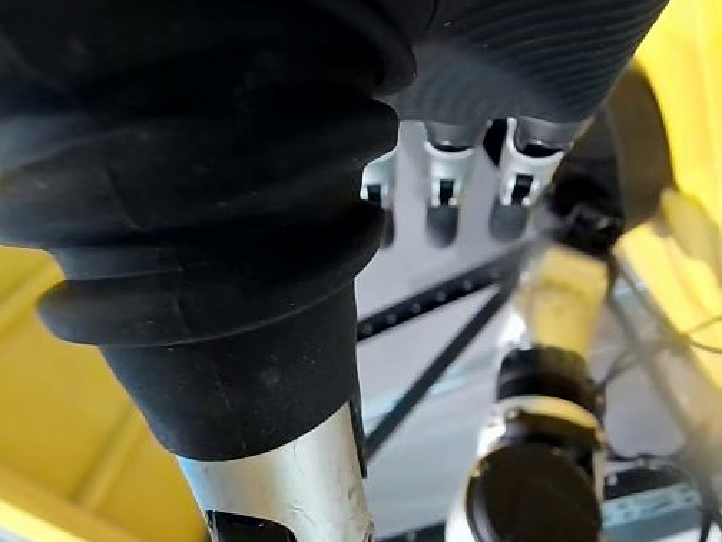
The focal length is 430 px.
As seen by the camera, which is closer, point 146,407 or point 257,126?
point 257,126

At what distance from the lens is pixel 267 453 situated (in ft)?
0.26

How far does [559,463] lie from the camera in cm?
25.9

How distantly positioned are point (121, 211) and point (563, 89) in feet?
0.27

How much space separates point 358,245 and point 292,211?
0.040ft

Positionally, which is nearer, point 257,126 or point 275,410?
point 257,126

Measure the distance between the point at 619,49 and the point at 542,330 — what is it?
305 millimetres

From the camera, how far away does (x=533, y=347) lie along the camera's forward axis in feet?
1.13

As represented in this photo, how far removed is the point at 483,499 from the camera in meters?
0.25

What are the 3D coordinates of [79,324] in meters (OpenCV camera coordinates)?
(-0.038, 0.007, 0.061)

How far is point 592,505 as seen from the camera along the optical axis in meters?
0.24

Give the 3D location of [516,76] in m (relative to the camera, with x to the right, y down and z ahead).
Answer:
(0.030, -0.037, 0.085)

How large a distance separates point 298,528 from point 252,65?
0.08 metres

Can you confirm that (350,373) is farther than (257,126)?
Yes

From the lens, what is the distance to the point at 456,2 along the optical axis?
66 millimetres

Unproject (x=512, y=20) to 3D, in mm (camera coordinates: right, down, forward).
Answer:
(24, -40, 71)

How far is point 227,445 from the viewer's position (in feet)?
0.25

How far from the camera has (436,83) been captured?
0.09m

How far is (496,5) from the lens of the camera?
0.07m

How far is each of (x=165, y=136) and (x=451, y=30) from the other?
0.161 feet

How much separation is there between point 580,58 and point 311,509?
101 millimetres
